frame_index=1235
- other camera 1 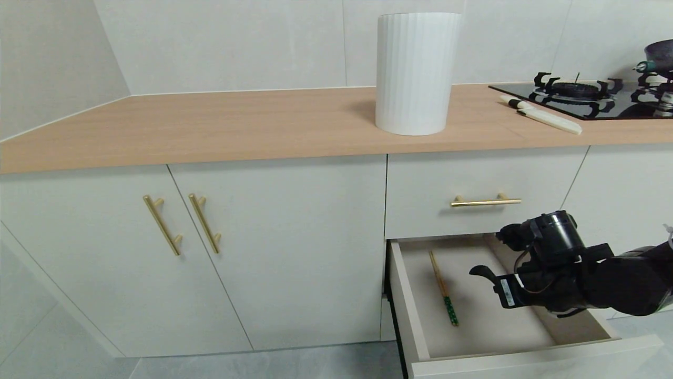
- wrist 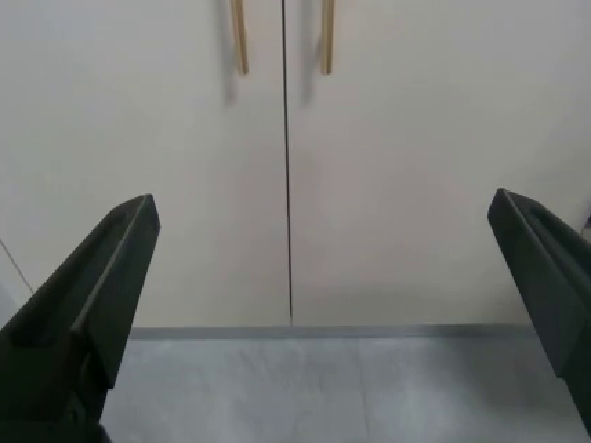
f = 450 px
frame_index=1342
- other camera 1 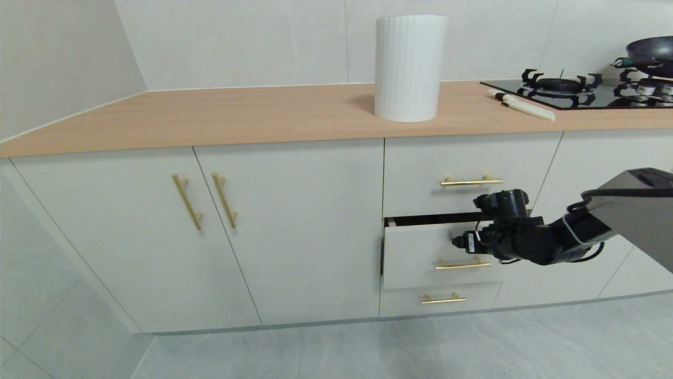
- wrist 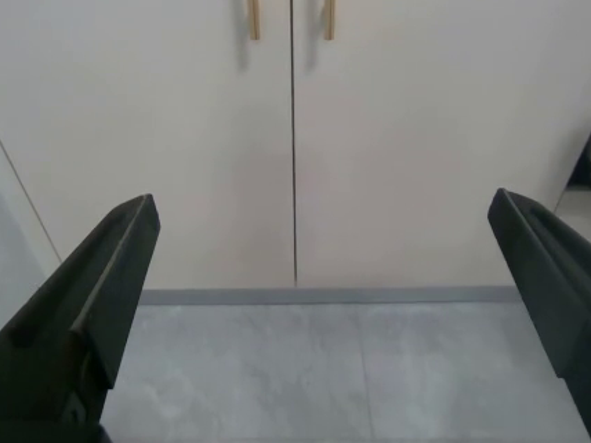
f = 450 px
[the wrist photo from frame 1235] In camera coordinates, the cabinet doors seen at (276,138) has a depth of 51.9 centimetres.
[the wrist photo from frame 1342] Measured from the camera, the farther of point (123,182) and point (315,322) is point (315,322).
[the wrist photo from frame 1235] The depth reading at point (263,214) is 59.8 centimetres.
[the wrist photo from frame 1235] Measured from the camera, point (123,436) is 73.8 centimetres away.
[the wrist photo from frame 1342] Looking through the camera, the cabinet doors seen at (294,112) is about 59.2 centimetres away.
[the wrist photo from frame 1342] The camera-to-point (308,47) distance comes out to 53.5 centimetres.
